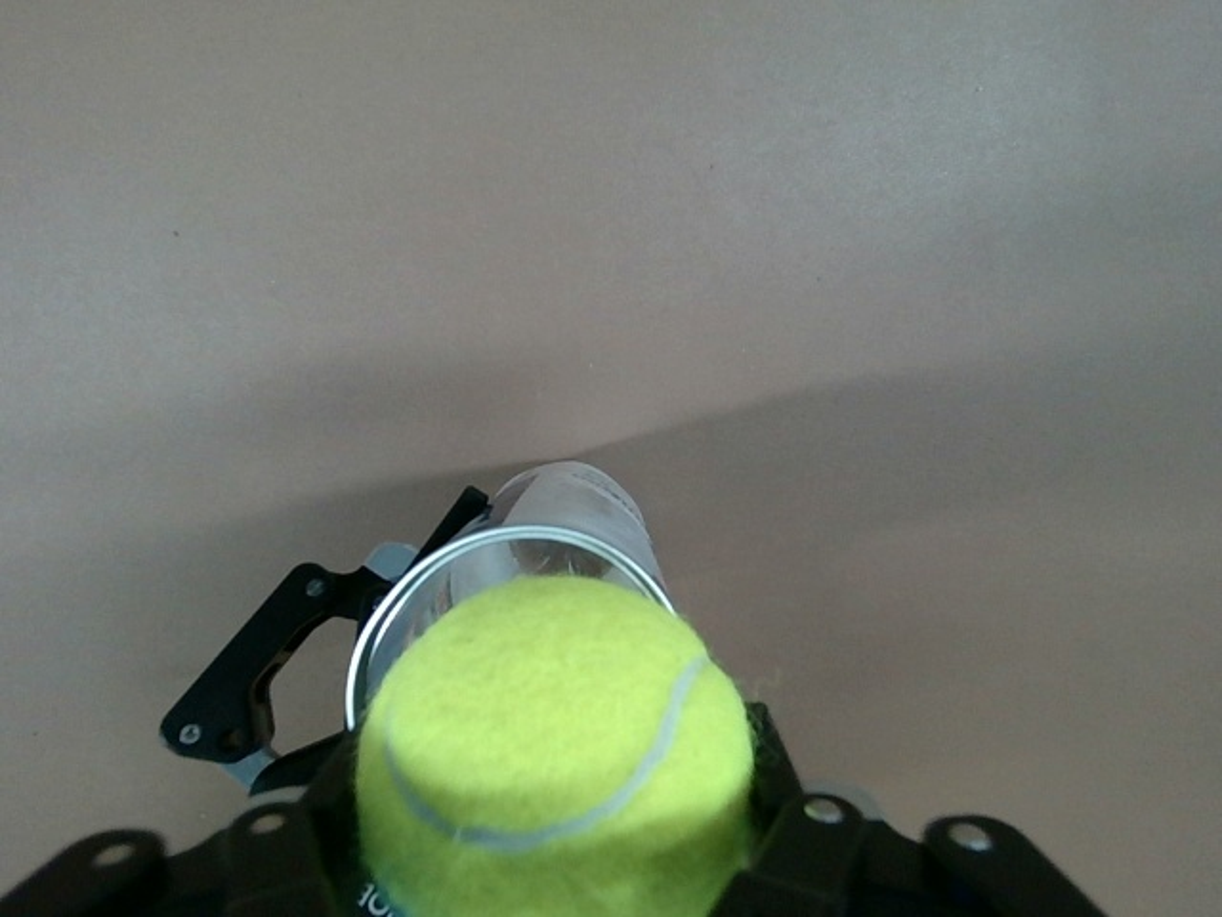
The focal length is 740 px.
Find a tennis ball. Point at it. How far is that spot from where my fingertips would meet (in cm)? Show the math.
Where the fingertips would meet: pixel (566, 730), depth: about 16.4 cm
Tennis ball: pixel (554, 753), depth: about 10.5 cm
Forward = object depth - fingertip depth = 10.5 - 16.4 = -5.9 cm
Right of the fingertips: about 0.2 cm
Down from the fingertips: about -1.8 cm
Distance = sqrt(forward^2 + right^2 + down^2) = sqrt((-5.9)^2 + 0.2^2 + (-1.8)^2) = 6.2 cm
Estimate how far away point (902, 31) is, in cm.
31.7
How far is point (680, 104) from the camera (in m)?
0.324
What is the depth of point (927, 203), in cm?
33.4
